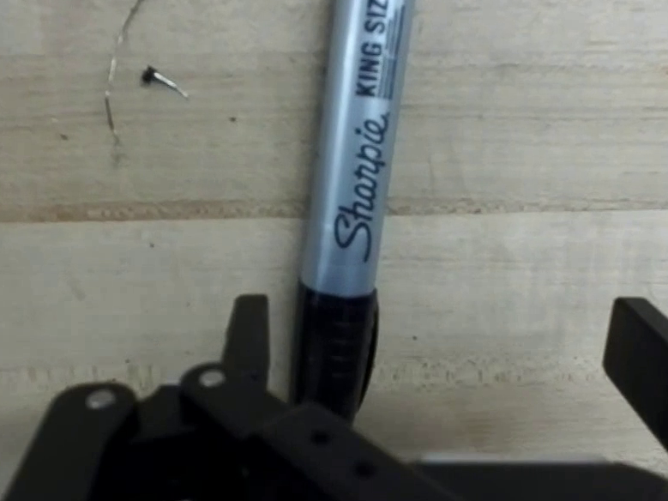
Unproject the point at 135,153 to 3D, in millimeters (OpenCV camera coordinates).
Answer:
(-57, -28, 179)

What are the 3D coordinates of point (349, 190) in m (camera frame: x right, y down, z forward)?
(0.004, -0.016, 0.164)

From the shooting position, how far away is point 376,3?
15.5 centimetres

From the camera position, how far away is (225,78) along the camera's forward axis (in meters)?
0.176

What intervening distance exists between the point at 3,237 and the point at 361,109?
0.363 ft

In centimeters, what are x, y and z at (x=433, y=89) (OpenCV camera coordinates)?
(2.8, -4.6, 18.1)

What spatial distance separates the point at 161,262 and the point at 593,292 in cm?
13.4

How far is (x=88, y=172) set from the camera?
17.9 cm

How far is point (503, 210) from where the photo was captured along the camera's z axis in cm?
19.0

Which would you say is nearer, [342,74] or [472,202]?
[342,74]

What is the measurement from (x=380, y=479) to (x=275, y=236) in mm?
112

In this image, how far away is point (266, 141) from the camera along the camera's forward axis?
0.593ft

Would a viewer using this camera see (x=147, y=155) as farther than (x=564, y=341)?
No

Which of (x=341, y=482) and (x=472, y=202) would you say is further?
(x=472, y=202)

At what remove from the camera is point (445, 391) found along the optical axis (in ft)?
0.666

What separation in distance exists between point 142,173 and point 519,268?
0.382 ft

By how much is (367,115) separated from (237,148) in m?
0.042

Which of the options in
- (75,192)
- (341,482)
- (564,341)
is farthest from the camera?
(564,341)

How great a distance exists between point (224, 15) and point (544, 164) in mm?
101

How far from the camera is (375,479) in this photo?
0.083 m

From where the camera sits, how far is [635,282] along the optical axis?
0.199 meters

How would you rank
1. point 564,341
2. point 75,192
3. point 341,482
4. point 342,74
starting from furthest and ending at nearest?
point 564,341 → point 75,192 → point 342,74 → point 341,482

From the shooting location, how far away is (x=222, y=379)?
0.115 metres
